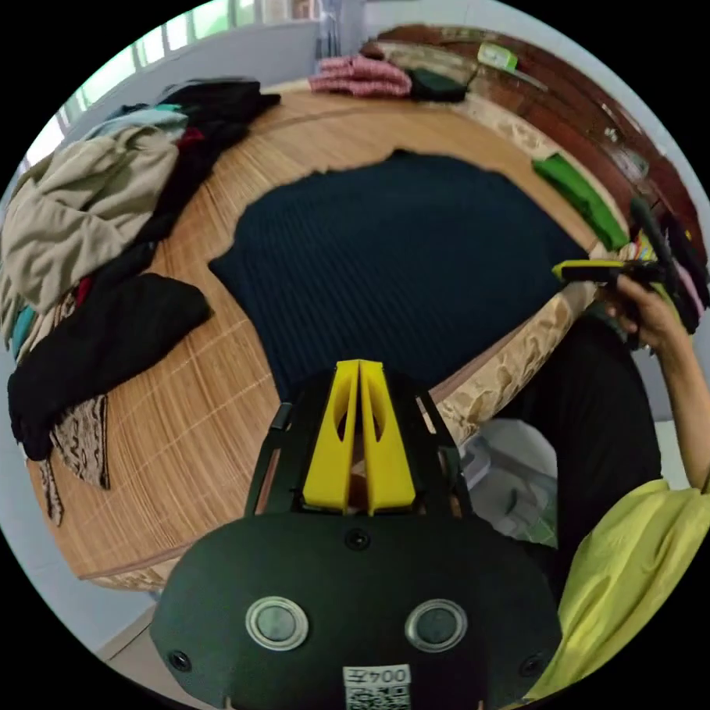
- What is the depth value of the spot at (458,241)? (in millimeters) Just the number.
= 222
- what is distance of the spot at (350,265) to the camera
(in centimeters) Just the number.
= 20.2
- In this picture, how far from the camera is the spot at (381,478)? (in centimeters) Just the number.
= 6.4
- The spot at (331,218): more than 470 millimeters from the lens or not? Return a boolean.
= False
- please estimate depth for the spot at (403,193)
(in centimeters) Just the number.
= 24.2
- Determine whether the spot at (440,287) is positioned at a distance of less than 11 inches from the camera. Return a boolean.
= True
